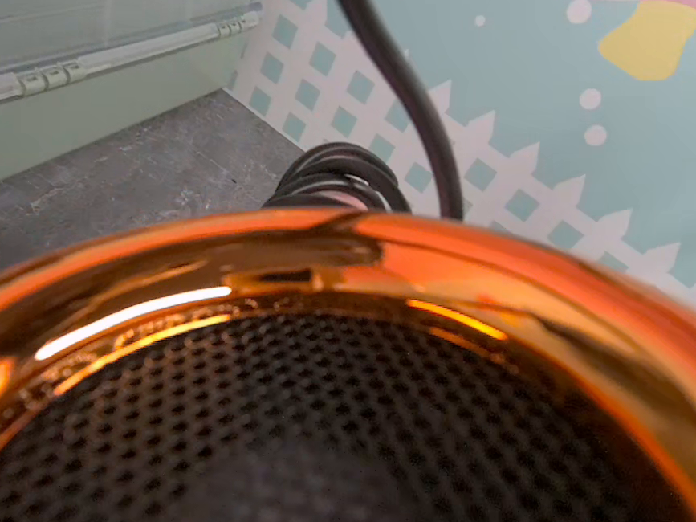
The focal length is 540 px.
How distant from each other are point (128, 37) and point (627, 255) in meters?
0.576

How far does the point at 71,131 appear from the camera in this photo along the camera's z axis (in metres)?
0.468

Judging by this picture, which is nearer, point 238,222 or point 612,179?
point 238,222

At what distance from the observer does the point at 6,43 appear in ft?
1.160

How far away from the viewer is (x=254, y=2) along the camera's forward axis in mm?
622

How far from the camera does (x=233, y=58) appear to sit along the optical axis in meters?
0.660

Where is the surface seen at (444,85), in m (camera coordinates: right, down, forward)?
(0.110, -0.193, 0.646)

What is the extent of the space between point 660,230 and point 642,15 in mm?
215

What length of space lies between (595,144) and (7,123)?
57.1 centimetres

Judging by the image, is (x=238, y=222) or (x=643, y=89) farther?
(x=643, y=89)

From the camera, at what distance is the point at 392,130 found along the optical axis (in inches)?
27.40

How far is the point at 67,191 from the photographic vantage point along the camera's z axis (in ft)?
1.538

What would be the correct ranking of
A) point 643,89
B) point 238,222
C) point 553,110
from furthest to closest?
1. point 553,110
2. point 643,89
3. point 238,222

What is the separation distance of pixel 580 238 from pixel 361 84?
1.039ft

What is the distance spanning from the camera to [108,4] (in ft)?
1.382

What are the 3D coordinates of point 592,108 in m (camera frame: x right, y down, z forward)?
(0.257, -0.152, 0.598)

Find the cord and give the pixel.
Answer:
(367, 24)

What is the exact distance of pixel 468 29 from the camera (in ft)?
2.004
